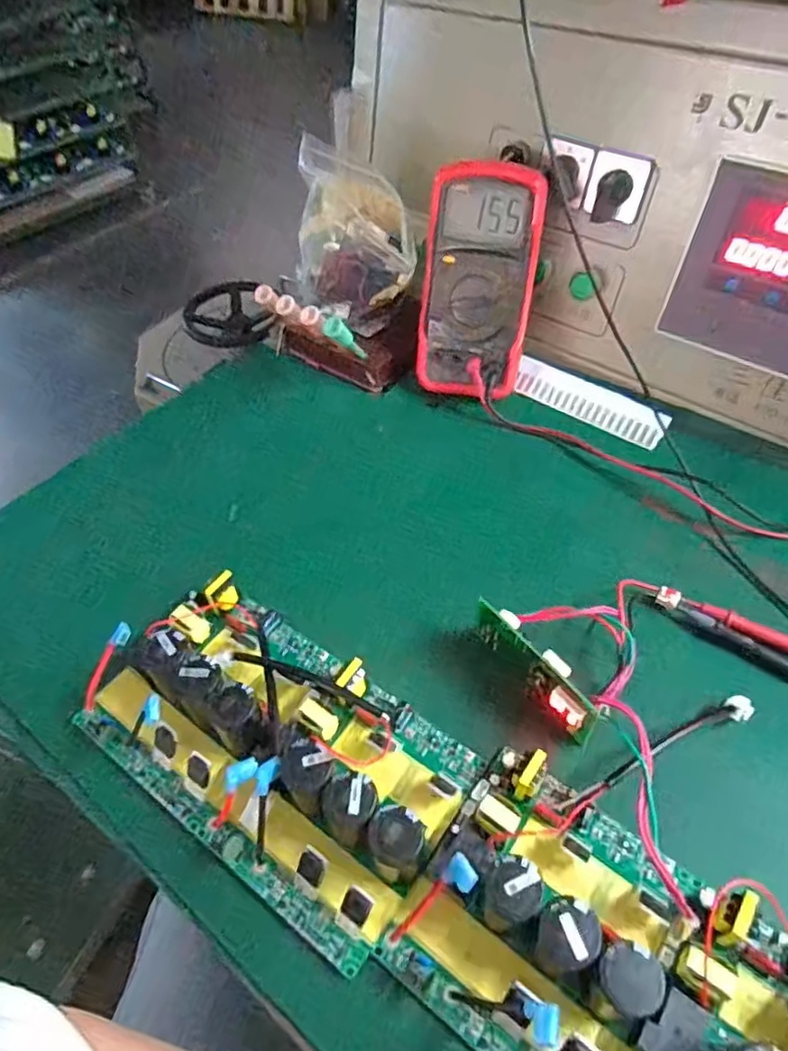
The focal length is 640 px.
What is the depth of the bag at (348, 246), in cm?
60.7
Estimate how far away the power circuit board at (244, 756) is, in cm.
40.0
